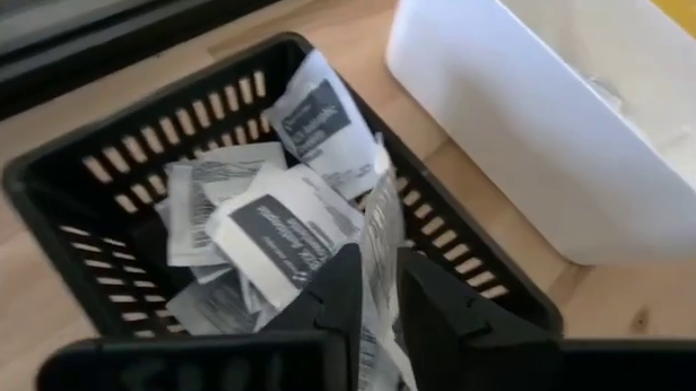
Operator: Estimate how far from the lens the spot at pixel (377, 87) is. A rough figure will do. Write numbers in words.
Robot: Twenty-two centimetres.
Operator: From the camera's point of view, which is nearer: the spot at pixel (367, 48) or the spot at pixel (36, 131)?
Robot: The spot at pixel (36, 131).
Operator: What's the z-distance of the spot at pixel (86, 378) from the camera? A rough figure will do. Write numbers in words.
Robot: Four centimetres.
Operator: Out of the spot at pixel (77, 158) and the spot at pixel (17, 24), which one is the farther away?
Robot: The spot at pixel (17, 24).
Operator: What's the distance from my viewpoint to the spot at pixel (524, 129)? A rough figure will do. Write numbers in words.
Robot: Seventeen centimetres.
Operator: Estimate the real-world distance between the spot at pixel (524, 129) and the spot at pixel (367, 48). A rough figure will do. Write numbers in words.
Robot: Eleven centimetres.
